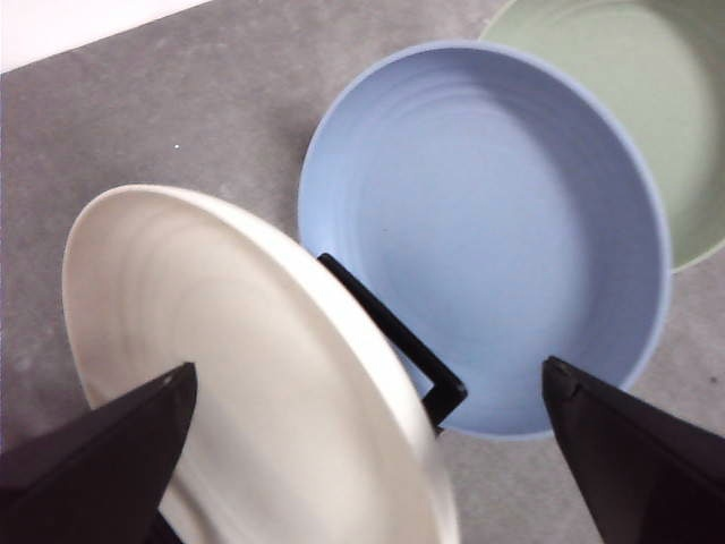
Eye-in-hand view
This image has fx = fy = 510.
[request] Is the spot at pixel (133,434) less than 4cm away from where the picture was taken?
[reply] No
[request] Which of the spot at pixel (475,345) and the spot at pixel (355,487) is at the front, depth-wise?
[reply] Going with the spot at pixel (355,487).
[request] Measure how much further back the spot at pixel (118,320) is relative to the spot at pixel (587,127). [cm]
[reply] The spot at pixel (118,320) sits 3.3cm further back.
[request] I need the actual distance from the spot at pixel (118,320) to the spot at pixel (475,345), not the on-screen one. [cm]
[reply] It's about 17.9cm.
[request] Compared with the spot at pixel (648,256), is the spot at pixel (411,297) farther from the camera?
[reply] Yes
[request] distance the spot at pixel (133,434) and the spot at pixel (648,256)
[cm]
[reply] Around 19.2cm.
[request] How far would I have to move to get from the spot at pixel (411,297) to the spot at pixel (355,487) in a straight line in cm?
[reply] Estimated: 12.7cm.
